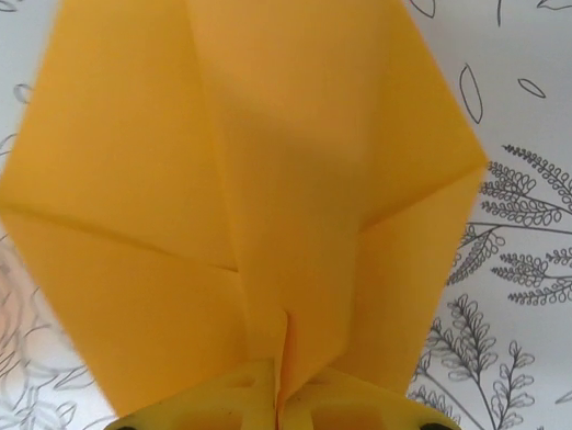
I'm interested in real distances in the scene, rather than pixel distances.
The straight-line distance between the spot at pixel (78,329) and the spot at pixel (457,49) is 10.8 cm.
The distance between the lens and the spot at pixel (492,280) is 10.2 cm.
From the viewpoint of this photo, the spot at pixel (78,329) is 9.8 cm away.
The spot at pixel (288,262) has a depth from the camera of 9.4 cm.
